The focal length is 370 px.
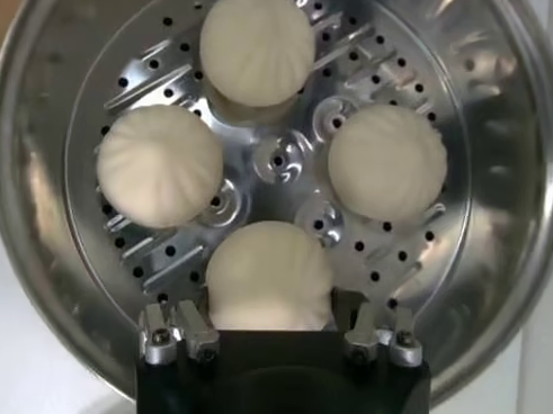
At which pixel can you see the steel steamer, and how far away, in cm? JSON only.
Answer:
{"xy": [35, 135], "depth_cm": 19.3}

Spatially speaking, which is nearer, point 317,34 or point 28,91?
point 28,91

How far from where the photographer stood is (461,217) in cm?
26.6

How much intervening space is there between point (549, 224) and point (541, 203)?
0.038ft

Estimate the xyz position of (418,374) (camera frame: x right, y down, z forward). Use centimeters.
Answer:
(5.5, 6.5, 14.6)

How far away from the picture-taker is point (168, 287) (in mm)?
240

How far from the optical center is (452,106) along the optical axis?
270mm

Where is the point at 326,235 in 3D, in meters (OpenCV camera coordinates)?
(0.034, 0.020, 0.258)

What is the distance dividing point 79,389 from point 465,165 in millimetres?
401

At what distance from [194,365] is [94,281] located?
0.120m

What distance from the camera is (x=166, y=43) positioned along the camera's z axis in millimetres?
256

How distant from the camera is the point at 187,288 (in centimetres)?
24.2

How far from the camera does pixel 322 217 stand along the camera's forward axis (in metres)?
0.258

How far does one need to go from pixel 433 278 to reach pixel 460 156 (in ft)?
0.288

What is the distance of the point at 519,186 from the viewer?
0.215 m

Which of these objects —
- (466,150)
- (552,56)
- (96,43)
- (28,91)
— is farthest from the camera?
(466,150)

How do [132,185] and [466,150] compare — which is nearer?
[132,185]

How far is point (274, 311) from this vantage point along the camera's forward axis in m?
0.209
